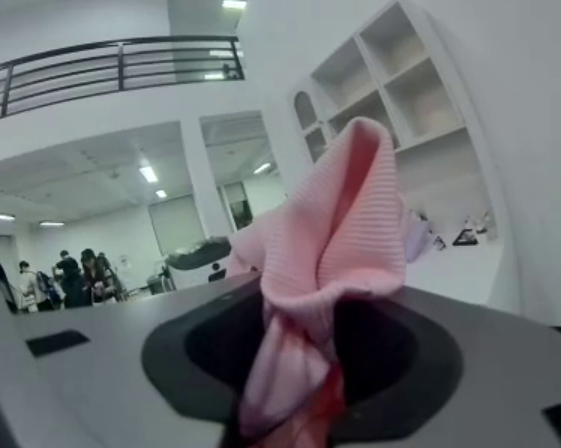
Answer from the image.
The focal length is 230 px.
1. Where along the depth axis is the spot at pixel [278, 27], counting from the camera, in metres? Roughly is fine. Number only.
1.72
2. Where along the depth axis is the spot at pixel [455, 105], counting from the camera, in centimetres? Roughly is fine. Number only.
65
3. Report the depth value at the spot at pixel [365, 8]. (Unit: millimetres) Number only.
923
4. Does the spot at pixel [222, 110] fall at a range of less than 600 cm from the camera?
yes
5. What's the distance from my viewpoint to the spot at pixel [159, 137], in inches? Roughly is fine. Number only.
106
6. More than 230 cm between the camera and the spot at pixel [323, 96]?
no
